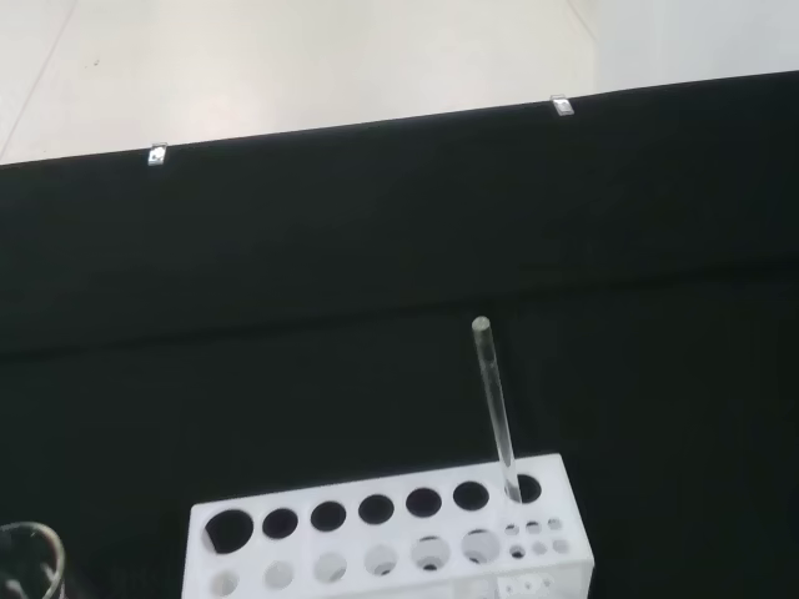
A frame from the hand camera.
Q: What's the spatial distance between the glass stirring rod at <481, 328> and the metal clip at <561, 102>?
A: 70.3 centimeters
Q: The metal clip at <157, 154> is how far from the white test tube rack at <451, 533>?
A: 67.4 centimeters
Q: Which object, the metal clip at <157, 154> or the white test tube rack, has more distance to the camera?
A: the metal clip
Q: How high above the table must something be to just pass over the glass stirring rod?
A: 24.6 centimeters
